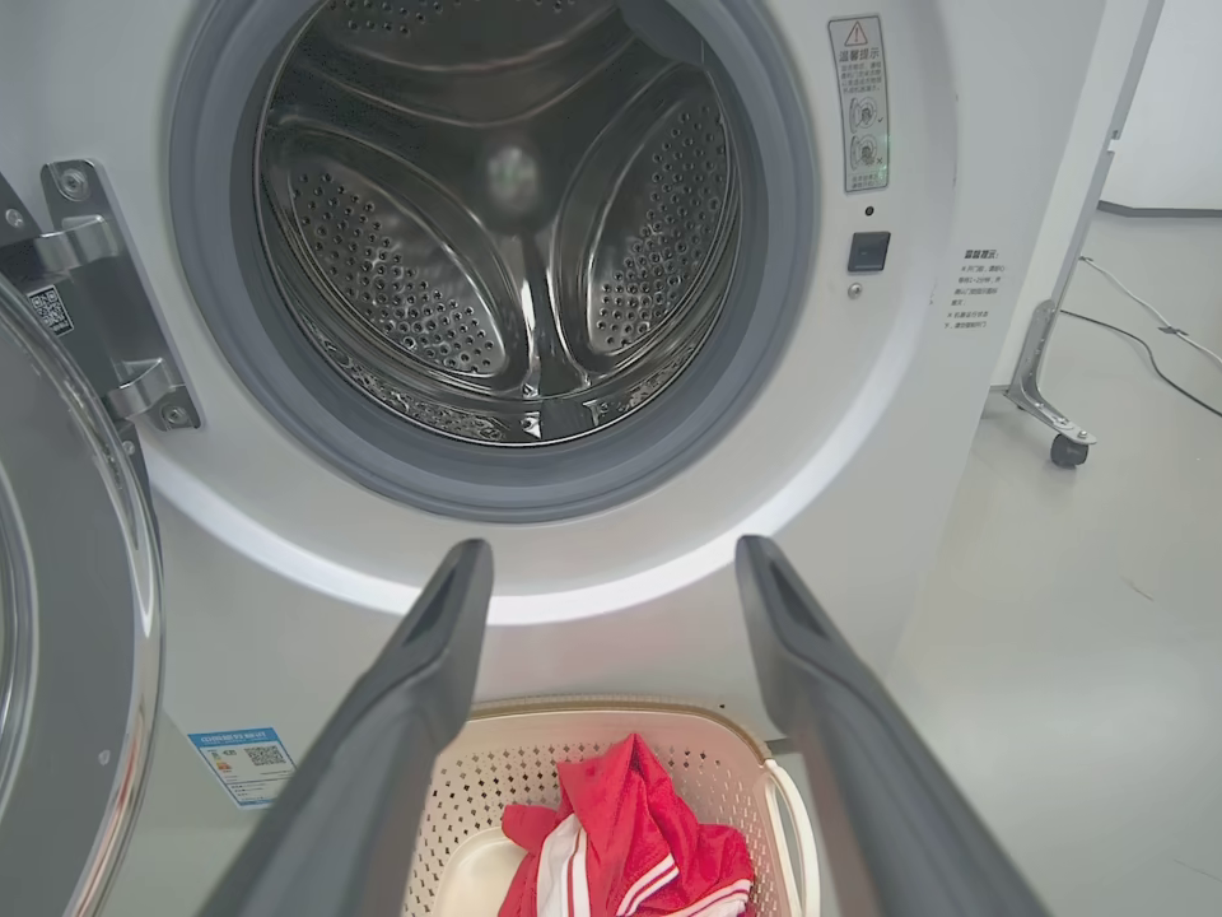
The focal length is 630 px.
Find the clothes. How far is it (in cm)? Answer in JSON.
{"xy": [628, 839], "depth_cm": 37.8}
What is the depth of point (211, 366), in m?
0.322
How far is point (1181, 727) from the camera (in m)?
0.564
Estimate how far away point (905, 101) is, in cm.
29.0
